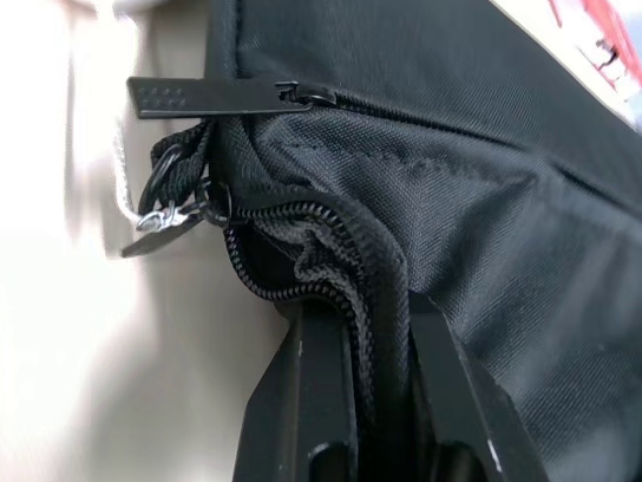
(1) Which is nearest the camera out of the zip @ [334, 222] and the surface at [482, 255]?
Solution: The zip @ [334, 222].
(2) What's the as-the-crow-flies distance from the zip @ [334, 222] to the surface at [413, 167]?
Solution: 48 millimetres.
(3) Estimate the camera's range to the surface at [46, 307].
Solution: 101 millimetres.
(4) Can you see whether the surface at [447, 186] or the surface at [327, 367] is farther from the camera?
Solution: The surface at [447, 186].
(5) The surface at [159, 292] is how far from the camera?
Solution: 115 millimetres.
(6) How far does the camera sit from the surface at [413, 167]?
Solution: 115 millimetres.
